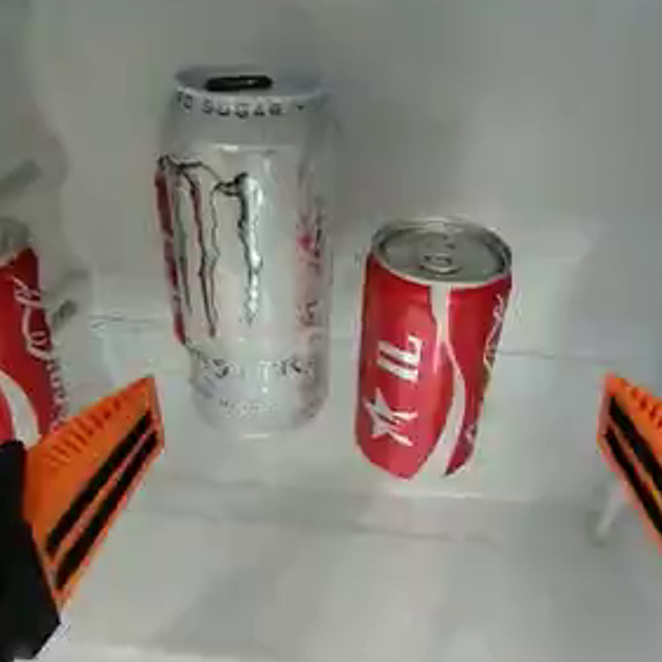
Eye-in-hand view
Planning a pinch grasp on the small red can seen at (433, 346): how wide is it?
a. 16.7cm b. 11.3cm c. 5.2cm d. 7.7cm
Answer:
c
longest dimension the small red can seen at (433, 346)
a. 1.4cm b. 2.7cm c. 5.2cm d. 10.1cm
Answer:
d
Find the real distance, not the image one, between the tall silver can seen at (247, 247) and the small red can seen at (433, 346).
a. 4.4cm b. 7.7cm c. 2.5cm
Answer:
b
What's the z-distance of the tall silver can seen at (247, 247) from the camera?
a. 166.4cm b. 41.3cm c. 82.9cm d. 20.5cm
Answer:
d
